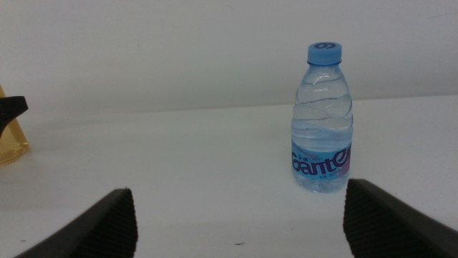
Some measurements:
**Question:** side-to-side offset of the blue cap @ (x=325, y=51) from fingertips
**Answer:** Right by 8.5 cm.

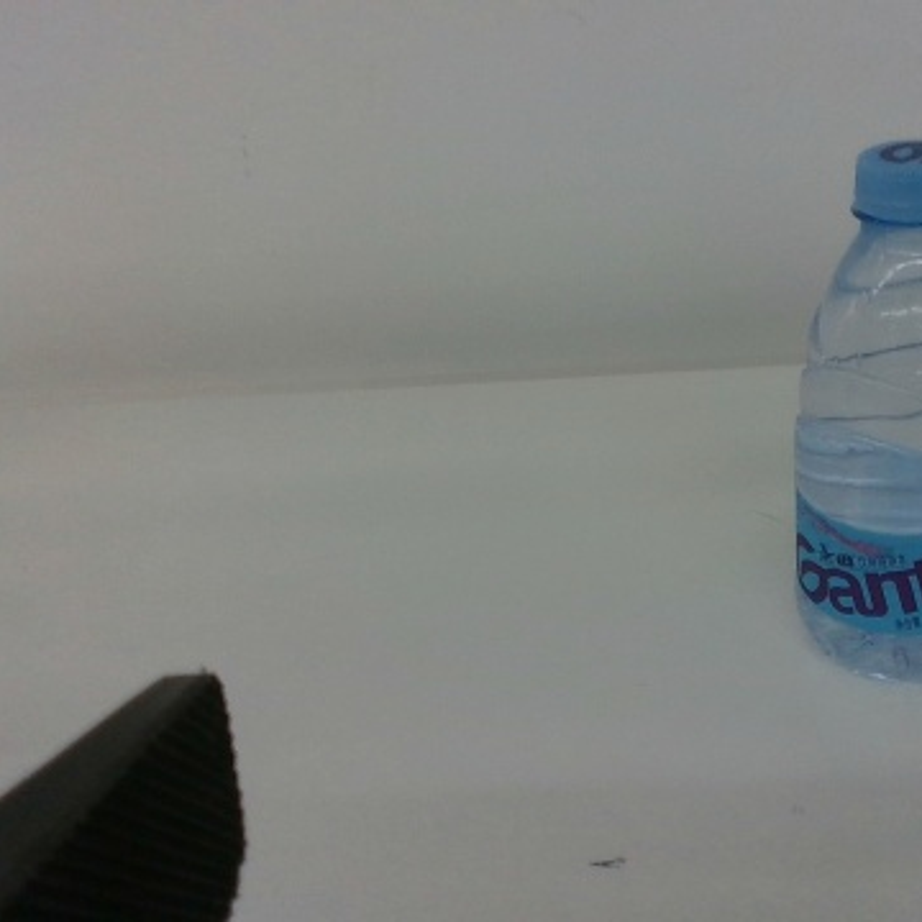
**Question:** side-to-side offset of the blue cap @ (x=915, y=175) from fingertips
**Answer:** Right by 8.4 cm.

